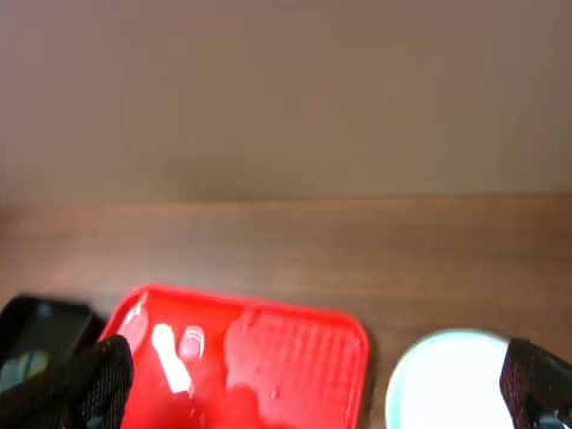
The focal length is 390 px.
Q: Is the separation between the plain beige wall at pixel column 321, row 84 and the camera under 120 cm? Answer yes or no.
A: Yes
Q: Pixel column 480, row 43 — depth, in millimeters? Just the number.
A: 407
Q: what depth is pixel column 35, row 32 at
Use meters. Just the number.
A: 0.524
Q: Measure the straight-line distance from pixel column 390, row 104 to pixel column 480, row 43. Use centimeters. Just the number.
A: 12.7
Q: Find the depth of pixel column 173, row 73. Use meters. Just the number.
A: 0.530
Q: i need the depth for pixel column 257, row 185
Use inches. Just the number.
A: 27.2
